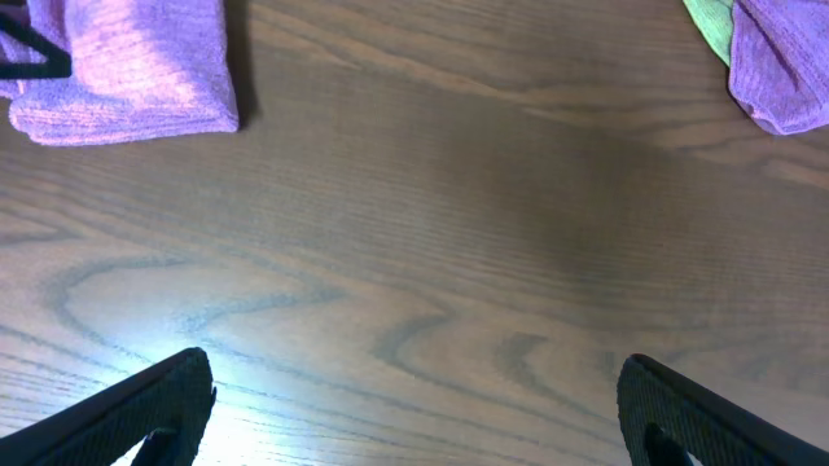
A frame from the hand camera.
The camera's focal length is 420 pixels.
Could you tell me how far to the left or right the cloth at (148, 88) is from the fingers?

My estimate is 18.7 centimeters to the left.

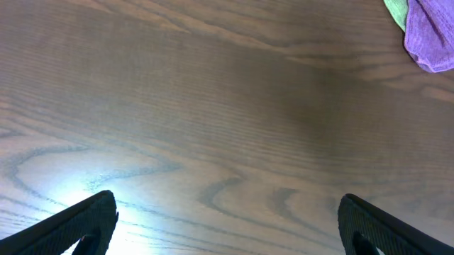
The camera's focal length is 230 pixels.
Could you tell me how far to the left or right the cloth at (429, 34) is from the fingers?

My estimate is 31.1 centimeters to the right.

